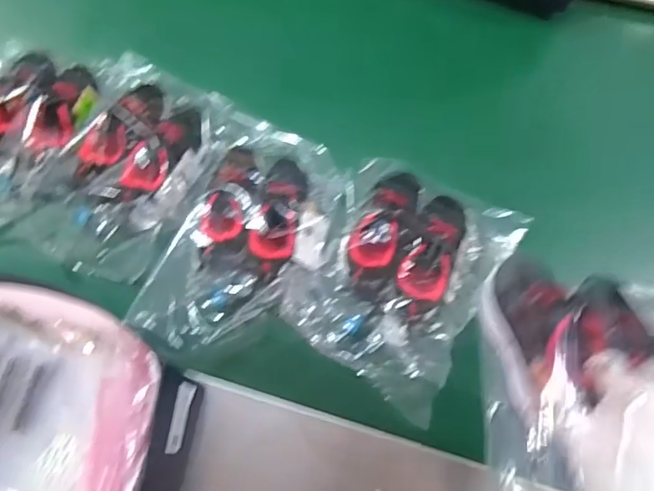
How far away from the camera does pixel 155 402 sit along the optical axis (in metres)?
0.48

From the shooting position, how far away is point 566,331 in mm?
409

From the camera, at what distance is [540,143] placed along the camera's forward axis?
40.06 inches

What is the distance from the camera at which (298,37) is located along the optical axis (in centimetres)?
96.1

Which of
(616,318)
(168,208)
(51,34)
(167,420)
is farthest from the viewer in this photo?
(51,34)

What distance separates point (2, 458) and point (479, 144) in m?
0.90

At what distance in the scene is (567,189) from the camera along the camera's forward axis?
1070 millimetres

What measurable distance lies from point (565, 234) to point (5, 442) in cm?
104.1

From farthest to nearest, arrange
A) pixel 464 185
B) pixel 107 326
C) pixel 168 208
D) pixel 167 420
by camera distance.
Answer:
pixel 464 185
pixel 168 208
pixel 107 326
pixel 167 420

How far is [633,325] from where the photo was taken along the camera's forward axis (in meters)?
0.41

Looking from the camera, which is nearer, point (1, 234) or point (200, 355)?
point (200, 355)

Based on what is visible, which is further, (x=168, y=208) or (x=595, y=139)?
(x=595, y=139)

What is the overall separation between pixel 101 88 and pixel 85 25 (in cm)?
21.2

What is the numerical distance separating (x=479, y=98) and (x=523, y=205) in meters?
0.25

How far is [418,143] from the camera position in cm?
103.5

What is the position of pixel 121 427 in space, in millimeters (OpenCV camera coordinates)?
(-181, 160, 463)

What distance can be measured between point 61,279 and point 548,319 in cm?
57.6

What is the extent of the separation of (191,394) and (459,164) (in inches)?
28.41

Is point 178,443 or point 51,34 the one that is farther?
point 51,34

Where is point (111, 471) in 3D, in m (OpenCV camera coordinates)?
(-0.185, 0.193, 0.450)

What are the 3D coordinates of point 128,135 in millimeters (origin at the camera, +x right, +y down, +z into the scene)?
(-254, -140, 671)

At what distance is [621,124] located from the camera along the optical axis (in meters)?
0.98

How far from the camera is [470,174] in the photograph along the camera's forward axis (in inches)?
42.12
